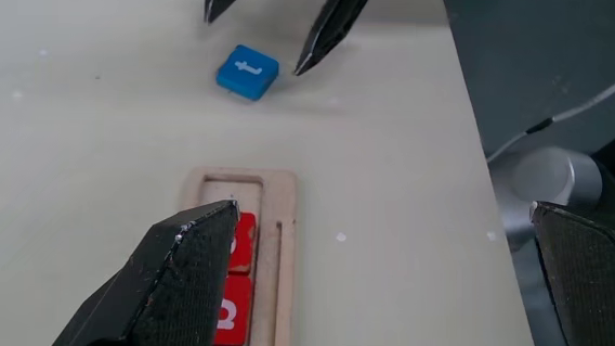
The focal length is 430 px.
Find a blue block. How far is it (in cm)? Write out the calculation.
Location: (249, 72)
Endpoints: (225, 62), (271, 83)
Size in pixels = √((271 − 225)² + (83 − 62)²) = 51 px
Real size ≈ 3.1 cm
Distance = focal length × real size ÷ size in pixels = 430 × 3.1 ÷ 51 = 26.1 cm
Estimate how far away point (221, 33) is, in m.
0.289
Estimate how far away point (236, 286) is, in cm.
19.6
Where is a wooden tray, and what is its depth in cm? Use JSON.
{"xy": [265, 193], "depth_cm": 23.0}
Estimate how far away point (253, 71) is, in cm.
26.7
